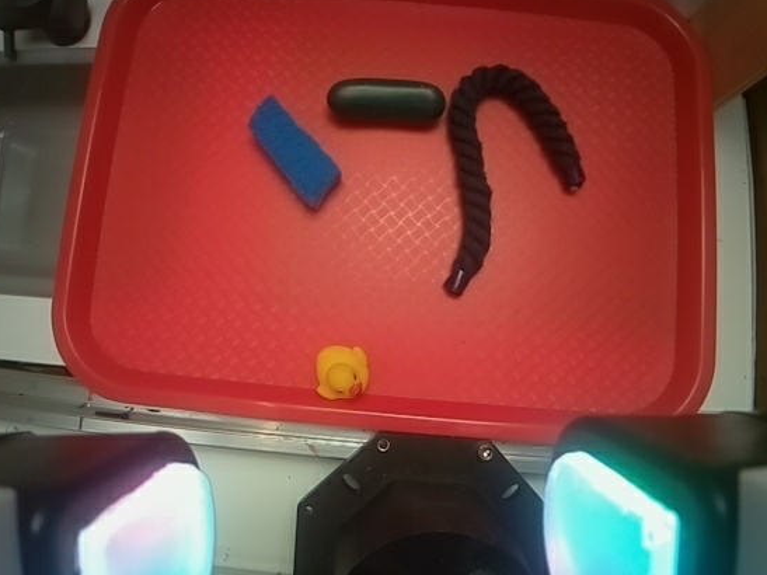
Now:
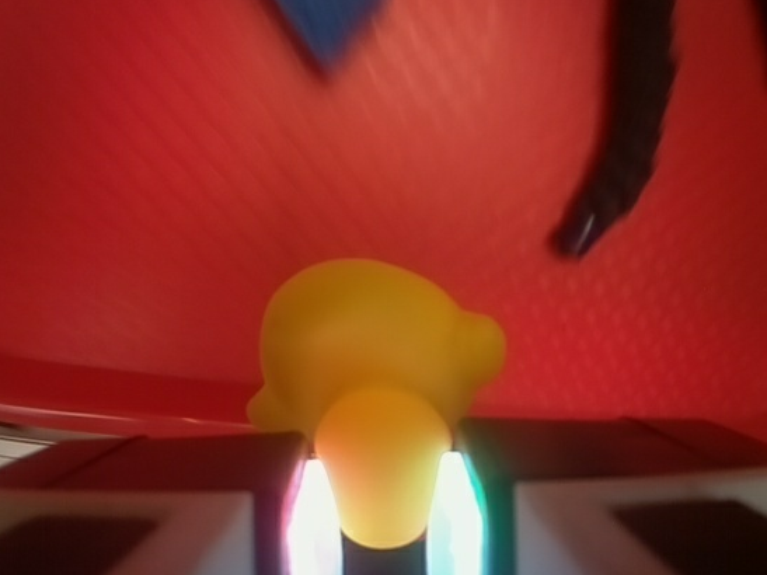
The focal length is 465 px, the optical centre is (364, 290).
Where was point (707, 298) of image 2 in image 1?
[559, 320]
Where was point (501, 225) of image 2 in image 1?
[414, 282]
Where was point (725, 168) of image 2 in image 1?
[545, 241]
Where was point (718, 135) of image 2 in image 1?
[535, 224]
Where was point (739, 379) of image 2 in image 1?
[608, 378]
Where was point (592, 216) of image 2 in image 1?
[461, 271]
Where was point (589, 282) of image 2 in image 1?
[474, 313]
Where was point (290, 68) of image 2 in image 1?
[301, 213]
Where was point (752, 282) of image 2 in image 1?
[590, 308]
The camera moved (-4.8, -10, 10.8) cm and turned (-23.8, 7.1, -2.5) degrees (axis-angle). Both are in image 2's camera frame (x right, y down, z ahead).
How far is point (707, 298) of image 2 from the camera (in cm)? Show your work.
Same point in image 1: (559, 320)
Lens distortion: too large to triangulate
Estimated depth ~ 17.5 cm
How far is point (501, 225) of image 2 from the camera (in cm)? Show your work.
Same point in image 1: (414, 282)
Lens distortion: small
Without the rotation = (414, 282) rotated by (23.8, -7.1, 2.5) degrees = (362, 77)
Disparity in y = 77 - 225 = -148 px
Pixels from centre = 77 - 290 = -213 px
Depth = (focal length * move down - pixels from centre * move ahead) / disparity = (465 * (-10) - (-213) * 10.8) / (-148) = (-4650 - (-2300.4)) / (-148) = -2349.6 / (-148) = 15.9 cm
